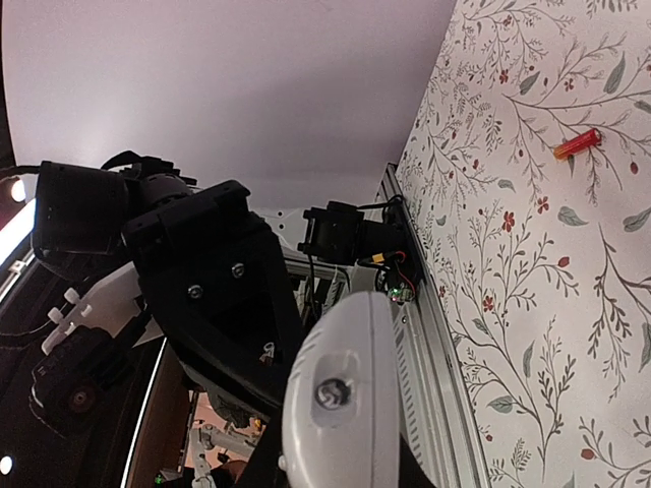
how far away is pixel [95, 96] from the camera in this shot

22.5 inches

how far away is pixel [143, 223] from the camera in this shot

5.6 inches

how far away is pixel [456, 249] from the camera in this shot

14.6 inches

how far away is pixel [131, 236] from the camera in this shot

5.4 inches

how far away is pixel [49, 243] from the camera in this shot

6.7 inches

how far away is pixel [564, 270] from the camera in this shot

8.2 inches

